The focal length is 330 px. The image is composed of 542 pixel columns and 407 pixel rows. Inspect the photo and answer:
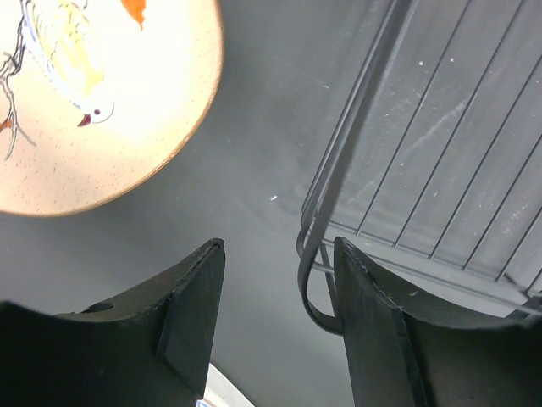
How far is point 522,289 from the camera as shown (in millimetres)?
281

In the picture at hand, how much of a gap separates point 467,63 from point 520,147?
0.077 meters

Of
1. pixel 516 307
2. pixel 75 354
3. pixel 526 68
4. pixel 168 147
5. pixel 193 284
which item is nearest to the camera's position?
pixel 75 354

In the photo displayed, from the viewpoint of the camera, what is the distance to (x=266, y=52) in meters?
0.201

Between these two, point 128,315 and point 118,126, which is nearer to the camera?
point 128,315

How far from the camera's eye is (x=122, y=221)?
0.224m

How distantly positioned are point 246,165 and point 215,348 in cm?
15.1

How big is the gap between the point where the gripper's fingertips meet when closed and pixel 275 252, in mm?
97

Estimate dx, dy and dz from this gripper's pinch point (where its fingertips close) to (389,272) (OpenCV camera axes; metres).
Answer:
(0.034, 0.002, -0.047)

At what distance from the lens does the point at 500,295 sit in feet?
0.921

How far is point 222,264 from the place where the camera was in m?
0.147

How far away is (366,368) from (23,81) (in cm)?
22.3

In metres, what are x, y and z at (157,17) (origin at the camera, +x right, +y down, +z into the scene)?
(-0.064, -0.101, 0.178)

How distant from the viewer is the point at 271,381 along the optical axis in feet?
0.927

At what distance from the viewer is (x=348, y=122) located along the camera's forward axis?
22.0cm

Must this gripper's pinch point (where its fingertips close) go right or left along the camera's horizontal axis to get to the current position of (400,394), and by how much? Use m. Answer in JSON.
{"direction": "right", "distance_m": 0.026}

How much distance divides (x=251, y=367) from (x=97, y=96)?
0.232m

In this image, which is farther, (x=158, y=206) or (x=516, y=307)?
(x=516, y=307)

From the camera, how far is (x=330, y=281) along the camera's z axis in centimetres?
25.8

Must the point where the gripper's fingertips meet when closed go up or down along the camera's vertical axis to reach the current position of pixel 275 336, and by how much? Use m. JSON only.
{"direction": "down", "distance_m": 0.088}

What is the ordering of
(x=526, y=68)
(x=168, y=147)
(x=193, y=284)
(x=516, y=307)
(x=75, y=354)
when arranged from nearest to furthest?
(x=75, y=354) → (x=193, y=284) → (x=168, y=147) → (x=526, y=68) → (x=516, y=307)

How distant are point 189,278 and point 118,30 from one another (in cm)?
15.6

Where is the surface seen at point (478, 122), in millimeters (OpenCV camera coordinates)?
(142, -57, 230)

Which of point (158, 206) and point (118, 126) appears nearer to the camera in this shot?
point (118, 126)

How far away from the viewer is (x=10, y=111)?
0.187 m

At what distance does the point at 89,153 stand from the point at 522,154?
29.6 centimetres

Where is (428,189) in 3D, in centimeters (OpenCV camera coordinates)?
(11.2, -1.1, 24.2)
